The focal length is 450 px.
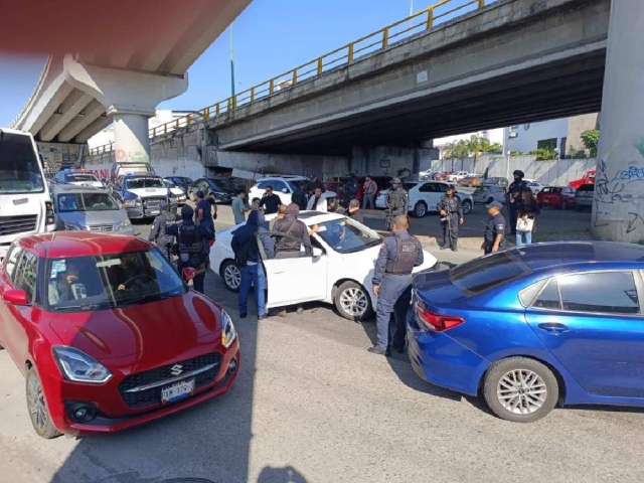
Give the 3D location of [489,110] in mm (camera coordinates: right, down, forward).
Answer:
(8872, -6953, 23578)

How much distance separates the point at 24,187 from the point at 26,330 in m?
6.81

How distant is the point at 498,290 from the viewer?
374 centimetres

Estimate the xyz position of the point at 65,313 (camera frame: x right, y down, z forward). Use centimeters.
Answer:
(-217, 61, 377)

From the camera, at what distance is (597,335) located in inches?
135

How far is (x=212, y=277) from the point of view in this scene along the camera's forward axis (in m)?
8.90

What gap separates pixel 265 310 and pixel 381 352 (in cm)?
201

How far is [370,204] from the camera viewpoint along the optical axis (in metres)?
19.4

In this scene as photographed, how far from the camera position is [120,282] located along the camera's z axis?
14.1 feet

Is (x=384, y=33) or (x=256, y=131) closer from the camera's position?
(x=384, y=33)

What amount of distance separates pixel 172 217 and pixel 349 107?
1621cm

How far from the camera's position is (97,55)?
23859mm

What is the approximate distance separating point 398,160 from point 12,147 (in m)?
31.4

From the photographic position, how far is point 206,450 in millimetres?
3340

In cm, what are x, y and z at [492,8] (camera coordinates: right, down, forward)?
(560, -765, 1462)

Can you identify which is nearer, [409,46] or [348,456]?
[348,456]

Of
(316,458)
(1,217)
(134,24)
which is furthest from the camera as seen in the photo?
(134,24)

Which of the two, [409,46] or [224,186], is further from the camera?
[224,186]

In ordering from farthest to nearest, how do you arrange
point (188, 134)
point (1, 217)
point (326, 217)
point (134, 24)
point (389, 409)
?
point (188, 134) → point (134, 24) → point (1, 217) → point (326, 217) → point (389, 409)

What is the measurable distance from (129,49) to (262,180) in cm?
983

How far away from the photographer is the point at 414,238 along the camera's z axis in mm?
5000

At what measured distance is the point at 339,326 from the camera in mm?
6109

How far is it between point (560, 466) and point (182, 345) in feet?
9.70
